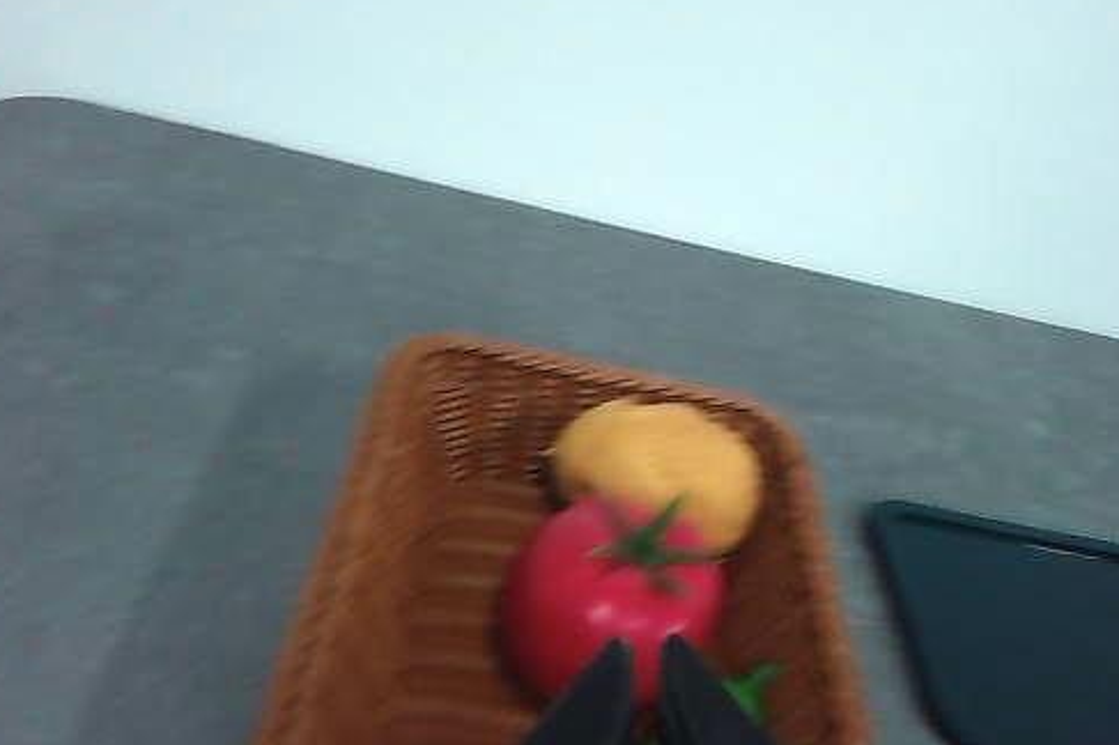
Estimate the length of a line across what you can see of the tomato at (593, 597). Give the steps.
Actual span ≈ 7.8 cm
Edge pixels: (506, 589), (718, 609)
Apparent span = √((718 - 506)² + (609 - 589)²) = 213 px
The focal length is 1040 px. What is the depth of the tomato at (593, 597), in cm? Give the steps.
Depth = focal length × actual span / apparent span = 1040 × 7.8 / 213 = 38.1 cm
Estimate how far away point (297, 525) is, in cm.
44.1
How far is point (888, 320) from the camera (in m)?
0.775
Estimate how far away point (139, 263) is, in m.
0.558
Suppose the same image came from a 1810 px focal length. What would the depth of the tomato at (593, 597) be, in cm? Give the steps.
Depth = focal length × actual span / apparent span = 1810 × 7.8 / 213 = 66.3 cm
